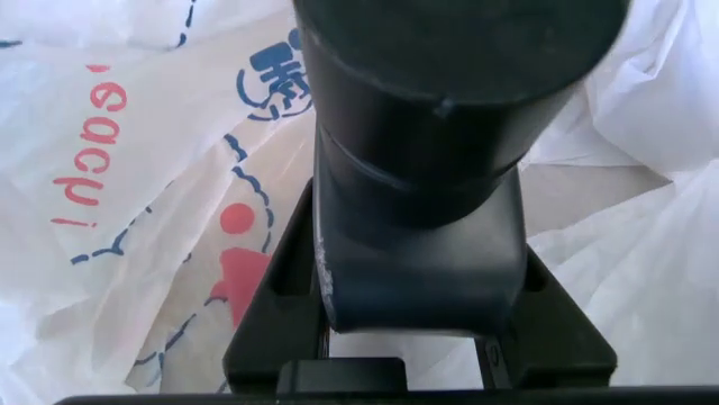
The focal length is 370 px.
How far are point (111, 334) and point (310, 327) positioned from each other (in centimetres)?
12.6

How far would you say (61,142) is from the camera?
0.128 meters

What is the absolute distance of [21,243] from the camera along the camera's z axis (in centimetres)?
12.7

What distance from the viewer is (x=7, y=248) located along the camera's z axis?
0.402 feet

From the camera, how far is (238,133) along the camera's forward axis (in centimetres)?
16.4

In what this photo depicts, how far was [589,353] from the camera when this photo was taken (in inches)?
2.80

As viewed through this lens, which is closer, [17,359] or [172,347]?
[17,359]

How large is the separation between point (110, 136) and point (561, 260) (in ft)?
0.622

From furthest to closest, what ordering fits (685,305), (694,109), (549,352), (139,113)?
(694,109)
(139,113)
(685,305)
(549,352)

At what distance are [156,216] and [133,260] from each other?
22 millimetres

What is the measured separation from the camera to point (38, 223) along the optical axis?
0.433 ft

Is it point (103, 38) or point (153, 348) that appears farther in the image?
point (153, 348)

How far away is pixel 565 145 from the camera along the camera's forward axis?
20.2cm

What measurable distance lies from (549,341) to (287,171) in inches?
5.86

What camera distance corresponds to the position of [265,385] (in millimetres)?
68

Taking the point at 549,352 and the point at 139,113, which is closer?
the point at 549,352

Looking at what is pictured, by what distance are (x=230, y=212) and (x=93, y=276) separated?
63 mm

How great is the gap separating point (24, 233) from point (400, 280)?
14.0 cm

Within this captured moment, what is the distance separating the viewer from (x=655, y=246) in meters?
0.138

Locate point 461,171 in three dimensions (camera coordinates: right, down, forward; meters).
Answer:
(0.013, -0.004, 0.049)

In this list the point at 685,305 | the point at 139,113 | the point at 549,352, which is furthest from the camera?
the point at 139,113

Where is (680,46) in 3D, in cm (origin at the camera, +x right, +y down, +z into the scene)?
(14.2, -6.8, 16.1)

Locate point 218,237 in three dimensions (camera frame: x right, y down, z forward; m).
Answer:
(-0.070, 0.019, 0.181)
